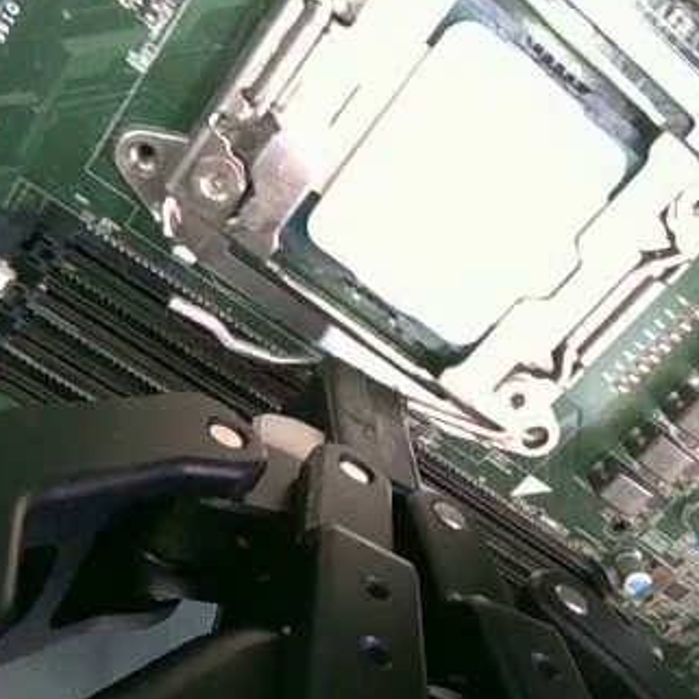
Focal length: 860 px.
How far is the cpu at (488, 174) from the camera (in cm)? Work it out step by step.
Actual size: about 4.5 cm
Edge pixels: (392, 306), (556, 83)
Size in pixels = sqrt((556 - 392)^2 + (306 - 83)^2) = 277 px
Distance from the camera = focal length * actual size / size in pixels = 860 * 4.5 / 277 = 14.0 cm
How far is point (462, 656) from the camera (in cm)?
9.8
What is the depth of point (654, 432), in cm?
17.5
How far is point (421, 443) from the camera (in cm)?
18.0
